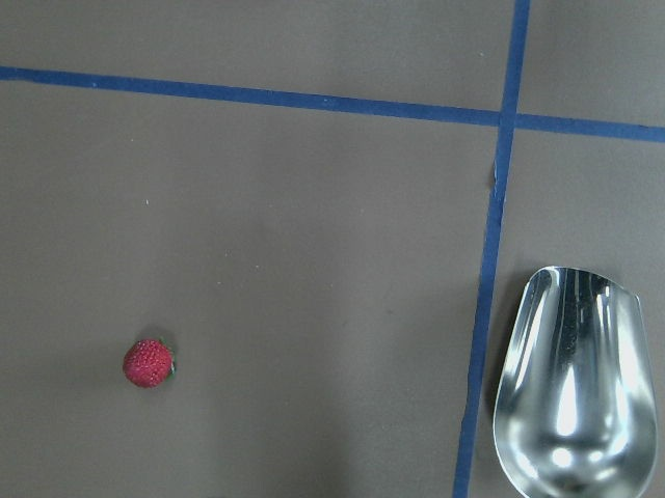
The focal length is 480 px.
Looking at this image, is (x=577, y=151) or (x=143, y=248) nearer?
(x=577, y=151)

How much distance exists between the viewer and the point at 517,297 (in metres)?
0.323

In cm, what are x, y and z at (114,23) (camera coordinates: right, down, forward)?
(-15.3, -15.7, 33.6)

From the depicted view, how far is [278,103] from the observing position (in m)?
0.330

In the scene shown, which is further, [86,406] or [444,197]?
[86,406]

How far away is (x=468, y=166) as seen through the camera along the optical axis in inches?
12.70

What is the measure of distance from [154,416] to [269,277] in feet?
0.427

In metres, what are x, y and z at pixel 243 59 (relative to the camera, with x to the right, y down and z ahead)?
(-0.062, -0.129, 0.330)

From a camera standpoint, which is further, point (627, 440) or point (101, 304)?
point (101, 304)

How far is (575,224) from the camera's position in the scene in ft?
1.047

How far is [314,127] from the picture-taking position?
0.329 metres

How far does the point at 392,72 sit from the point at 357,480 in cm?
28.2

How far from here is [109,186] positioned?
0.340 m

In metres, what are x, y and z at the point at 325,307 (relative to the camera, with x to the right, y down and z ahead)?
(-0.006, 0.042, 0.332)

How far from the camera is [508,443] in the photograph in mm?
308

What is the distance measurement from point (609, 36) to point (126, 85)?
32.8 cm

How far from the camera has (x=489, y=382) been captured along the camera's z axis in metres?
0.326

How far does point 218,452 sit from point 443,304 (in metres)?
0.189

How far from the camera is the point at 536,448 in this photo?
30.5cm

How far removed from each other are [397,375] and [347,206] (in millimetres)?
121

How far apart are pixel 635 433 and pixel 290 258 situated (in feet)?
0.804
